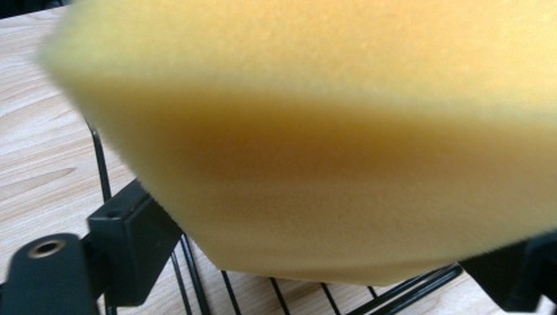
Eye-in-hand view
Point [172, 298] is how far from the camera, in cm? Leave out the unit.
14.4
How far is point [323, 295] from point [472, 289], in cm? Leave out the unit.
7.8
Depth estimate for point [26, 229], please. (in cm) Leave out the unit.
16.0
Distance of point [300, 297] relative to point [172, 298], in cm? Leave out the unit.
6.5
If I'm looking through this camera, how far away is point [472, 289], in cm? Leave out the unit.
14.8
the depth at point [323, 295], in cm? Leave out the unit.
14.6
